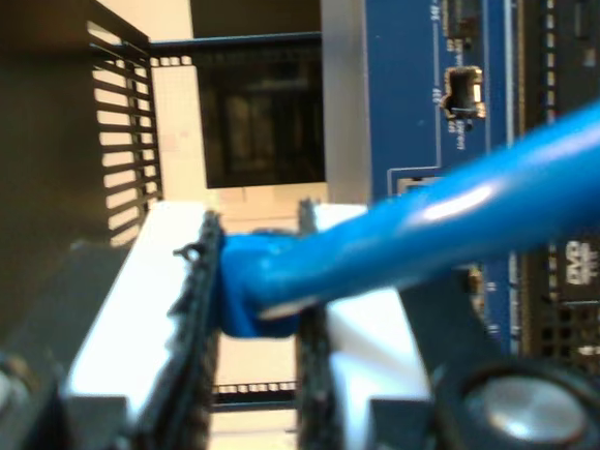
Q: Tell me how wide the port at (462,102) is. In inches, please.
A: 0.4 inches
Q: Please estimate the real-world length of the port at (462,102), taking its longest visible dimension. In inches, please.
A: 0.6 inches
